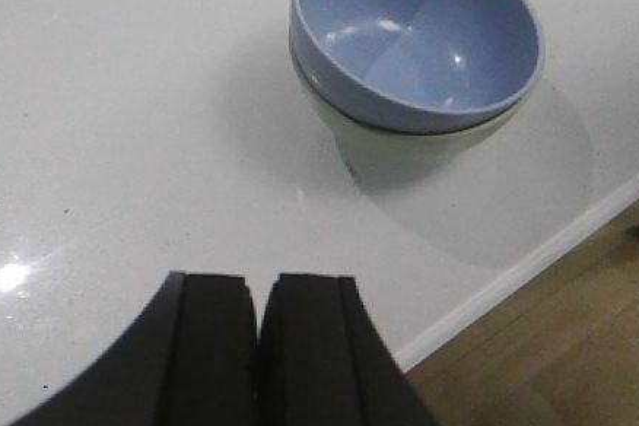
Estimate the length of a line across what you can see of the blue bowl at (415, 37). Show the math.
Actual span ≈ 12.8 cm
Opposite edges: (293, 3), (540, 65)
Span in the image = √((540 − 293)² + (65 − 3)²) = 255 px
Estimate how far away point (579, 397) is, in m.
1.10
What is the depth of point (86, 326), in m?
0.36
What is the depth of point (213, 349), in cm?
9.5
